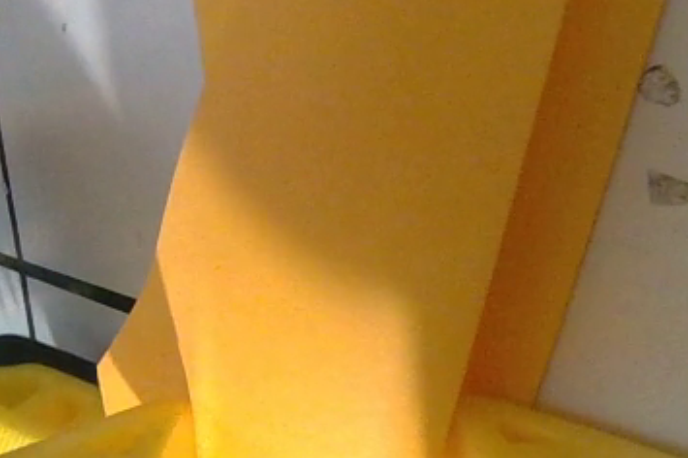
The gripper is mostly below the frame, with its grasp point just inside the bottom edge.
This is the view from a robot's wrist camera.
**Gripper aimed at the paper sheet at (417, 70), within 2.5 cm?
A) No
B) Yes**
A

